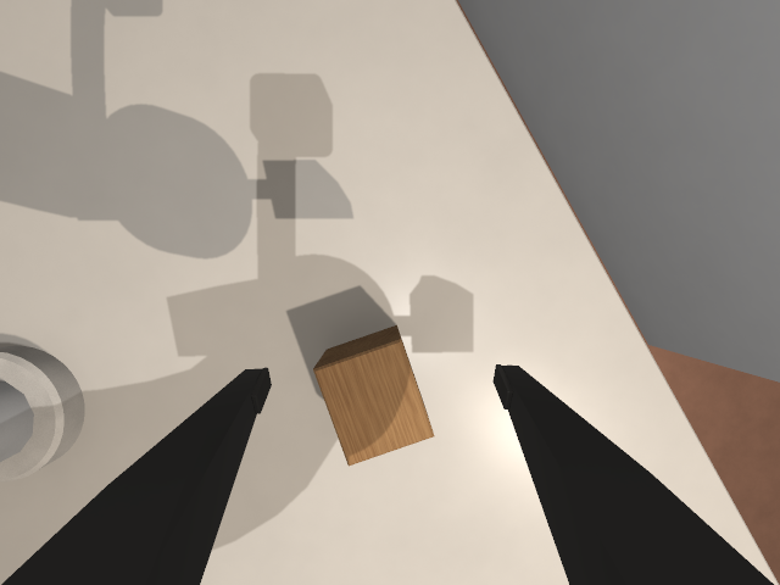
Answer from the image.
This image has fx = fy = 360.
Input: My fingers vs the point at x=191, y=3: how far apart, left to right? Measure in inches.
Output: About 5.0 inches to the left, I think.
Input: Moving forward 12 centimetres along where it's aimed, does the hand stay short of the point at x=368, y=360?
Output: nope
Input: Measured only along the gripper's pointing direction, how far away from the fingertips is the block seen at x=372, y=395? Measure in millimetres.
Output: The block seen at x=372, y=395 is 57 millimetres ahead.
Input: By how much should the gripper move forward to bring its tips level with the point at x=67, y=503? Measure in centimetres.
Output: 6.7 centimetres.
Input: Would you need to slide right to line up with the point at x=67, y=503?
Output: nope
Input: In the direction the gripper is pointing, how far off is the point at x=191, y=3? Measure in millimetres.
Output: Close to 209 millimetres.
